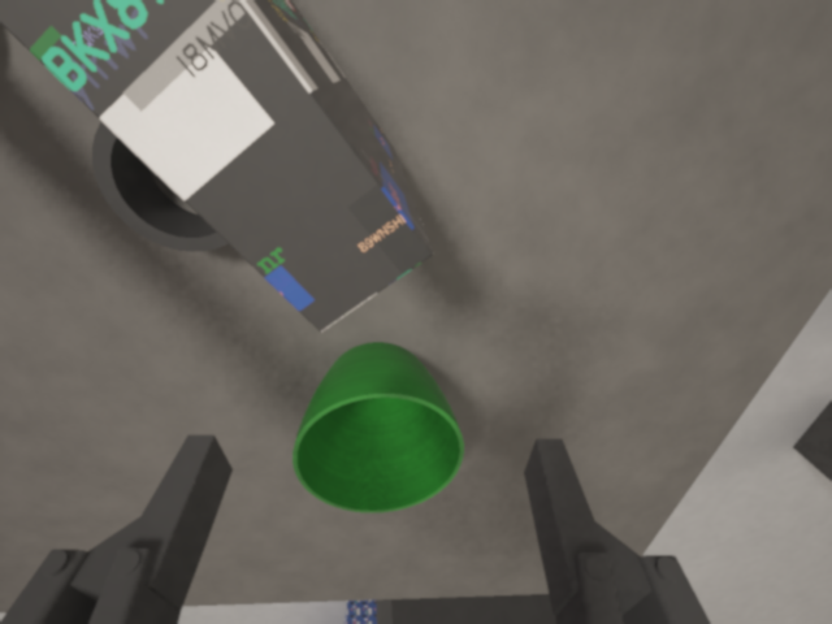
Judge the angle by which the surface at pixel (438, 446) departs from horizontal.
80°
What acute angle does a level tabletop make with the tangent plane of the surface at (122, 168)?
90°
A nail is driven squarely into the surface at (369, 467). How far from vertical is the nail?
79°
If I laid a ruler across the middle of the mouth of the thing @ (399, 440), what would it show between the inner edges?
5 inches
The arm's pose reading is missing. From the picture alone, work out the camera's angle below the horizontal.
59°
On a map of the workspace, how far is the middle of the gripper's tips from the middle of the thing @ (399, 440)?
7 inches
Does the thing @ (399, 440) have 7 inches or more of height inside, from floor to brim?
no
